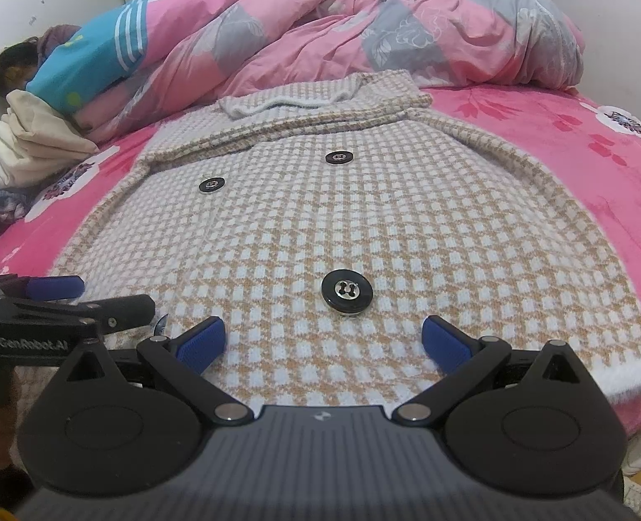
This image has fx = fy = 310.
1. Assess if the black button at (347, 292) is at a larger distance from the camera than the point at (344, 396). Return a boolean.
True
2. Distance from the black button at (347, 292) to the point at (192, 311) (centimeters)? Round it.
9 cm.
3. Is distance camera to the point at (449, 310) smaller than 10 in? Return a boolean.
True
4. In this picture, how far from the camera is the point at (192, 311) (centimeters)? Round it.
16 cm.
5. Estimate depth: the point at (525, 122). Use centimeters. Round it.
36 cm.
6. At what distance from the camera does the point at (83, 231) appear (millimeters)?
248 mm.
